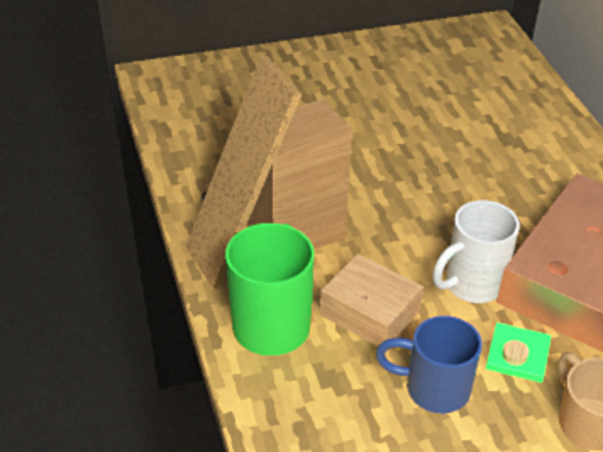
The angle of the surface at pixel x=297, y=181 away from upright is 0°.
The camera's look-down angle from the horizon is 42°.
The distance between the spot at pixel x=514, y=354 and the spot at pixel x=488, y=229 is 16.6 cm.
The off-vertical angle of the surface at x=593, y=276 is 90°.
